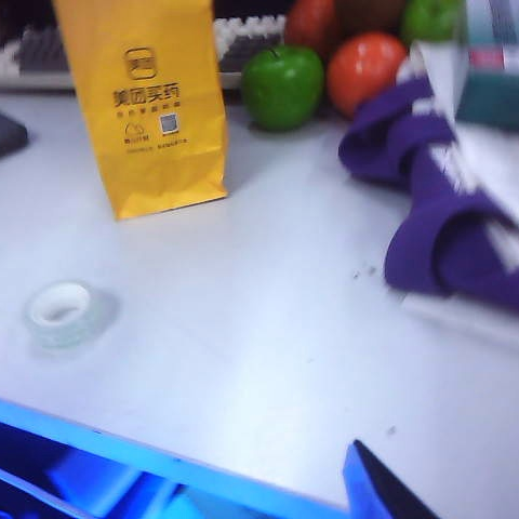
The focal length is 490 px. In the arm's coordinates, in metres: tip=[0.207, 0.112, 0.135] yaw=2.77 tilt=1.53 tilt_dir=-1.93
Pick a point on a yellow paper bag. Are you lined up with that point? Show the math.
Yellow paper bag: pixel (141, 56)
Going straight down, the gripper lands: below the image
Error right in the image ~ -0.037 m
Error up in the image ~ 0.283 m
Image right, in the arm's axes = (cos(yaw), sin(yaw)) = (cos(2.77), sin(2.77)) = (-0.932, 0.363)
Image up, in the arm's axes = (-sin(yaw), cos(yaw)) = (-0.363, -0.932)
Move = error right * image right + error up * image up = -0.037 * (-0.932, 0.363) + 0.283 * (-0.363, -0.932) = (-0.068, -0.277) m
Goal = tip + move = (0.207, 0.112) + (-0.068, -0.277) = (0.139, -0.165) m
Length of the move = sqrt((-0.068)**2 + (-0.277)**2) = 0.285 m
Lined up (within 0.02 m)? 0.285 >= 0.02, so no
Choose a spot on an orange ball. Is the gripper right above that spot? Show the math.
Orange ball: pixel (362, 69)
Going straight down, the gripper lands: below the image
Error right in the image ~ 0.137 m
Error up in the image ~ 0.403 m
Image right, in the arm's axes = (cos(yaw), sin(yaw)) = (cos(2.77), sin(2.77)) = (-0.932, 0.363)
Image up, in the arm's axes = (-sin(yaw), cos(yaw)) = (-0.363, -0.932)
Move = error right * image right + error up * image up = 0.137 * (-0.932, 0.363) + 0.403 * (-0.363, -0.932) = (-0.274, -0.326) m
Goal = tip + move = (0.207, 0.112) + (-0.274, -0.326) = (-0.067, -0.214) m
Length of the move = sqrt((-0.274)**2 + (-0.326)**2) = 0.426 m
Lined up (within 0.02 m)? 0.426 >= 0.02, so no
